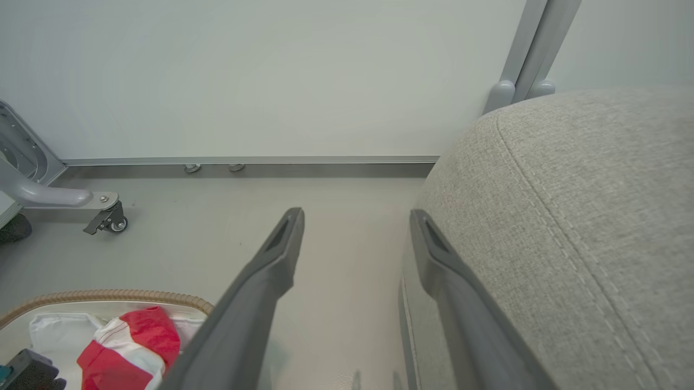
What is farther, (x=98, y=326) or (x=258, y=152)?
(x=258, y=152)

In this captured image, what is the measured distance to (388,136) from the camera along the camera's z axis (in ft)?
1.705

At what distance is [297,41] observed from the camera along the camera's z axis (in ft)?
1.322

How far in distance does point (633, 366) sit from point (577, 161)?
9.9cm

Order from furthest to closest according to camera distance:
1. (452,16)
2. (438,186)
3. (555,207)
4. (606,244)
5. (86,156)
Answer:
(86,156) > (452,16) > (438,186) > (555,207) > (606,244)

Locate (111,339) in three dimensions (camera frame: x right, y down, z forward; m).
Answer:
(-0.269, 0.167, 0.291)

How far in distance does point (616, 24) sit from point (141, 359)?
75.5 cm

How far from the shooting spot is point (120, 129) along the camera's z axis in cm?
52.5

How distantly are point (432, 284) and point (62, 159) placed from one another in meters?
0.857

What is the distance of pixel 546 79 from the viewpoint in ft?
1.411

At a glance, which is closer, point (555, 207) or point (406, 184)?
point (555, 207)

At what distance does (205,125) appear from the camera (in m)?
0.515

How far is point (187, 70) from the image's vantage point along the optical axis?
0.437m

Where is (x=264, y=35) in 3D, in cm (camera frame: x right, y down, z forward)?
(-12.5, -24.2, 39.7)

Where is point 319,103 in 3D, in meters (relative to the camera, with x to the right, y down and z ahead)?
(-0.049, -0.163, 0.475)

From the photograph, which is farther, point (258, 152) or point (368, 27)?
point (258, 152)

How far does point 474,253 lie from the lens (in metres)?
0.160

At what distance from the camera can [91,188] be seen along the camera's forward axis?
2.074 ft

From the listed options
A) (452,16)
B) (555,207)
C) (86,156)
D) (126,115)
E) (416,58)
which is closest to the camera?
(555,207)

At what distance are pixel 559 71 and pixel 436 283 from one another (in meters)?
0.518

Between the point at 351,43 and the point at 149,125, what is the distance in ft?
1.393

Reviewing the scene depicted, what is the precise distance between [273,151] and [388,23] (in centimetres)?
32.0

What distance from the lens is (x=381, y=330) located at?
1.285 ft
